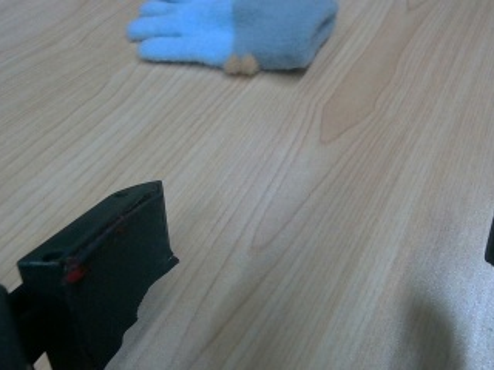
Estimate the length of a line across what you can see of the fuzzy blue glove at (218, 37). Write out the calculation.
True span ≈ 12.5 cm
Opposite edges: (128, 37), (328, 37)
Apparent span = 328 − 128 = 200 px
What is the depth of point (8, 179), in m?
0.151
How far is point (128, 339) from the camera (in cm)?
10.9
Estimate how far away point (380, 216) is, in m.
0.131
